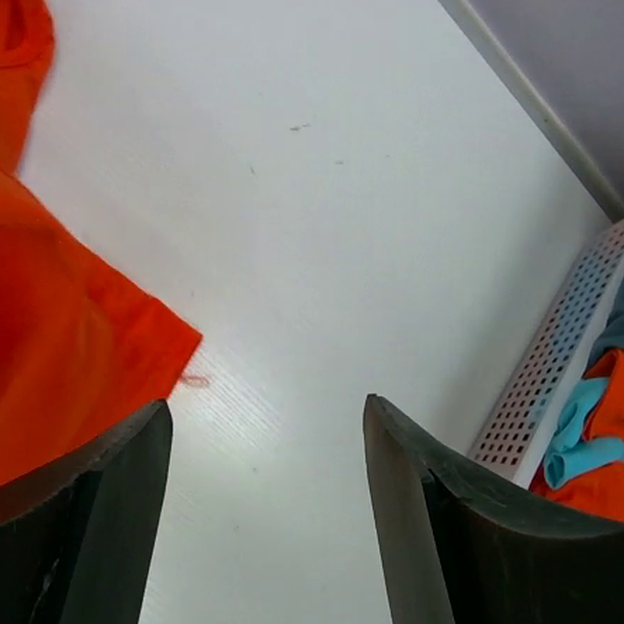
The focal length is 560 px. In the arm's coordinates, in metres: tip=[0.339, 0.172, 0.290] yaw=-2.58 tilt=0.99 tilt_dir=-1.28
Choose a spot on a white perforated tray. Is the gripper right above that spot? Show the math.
White perforated tray: at (553, 347)
Going straight down, the gripper lands at: (144, 389)
Offset right in the picture ≈ 0.329 m
Offset up in the picture ≈ 0.027 m
Picture right, in the arm's axes = (cos(yaw), sin(yaw)) = (cos(-2.58), sin(-2.58)) = (-0.846, -0.533)
Picture up, in the arm's axes = (-sin(yaw), cos(yaw)) = (0.533, -0.846)
Move = offset right * picture right + offset up * picture up = 0.329 * (-0.846, -0.533) + 0.027 * (0.533, -0.846) = (-0.264, -0.198) m
Goal = tip + move = (0.339, 0.172) + (-0.264, -0.198) = (0.075, -0.026) m
Distance to move = sqrt((-0.264)^2 + (-0.198)^2) = 0.330 m
Lined up (within 0.02 m)? 0.330 >= 0.02, so no
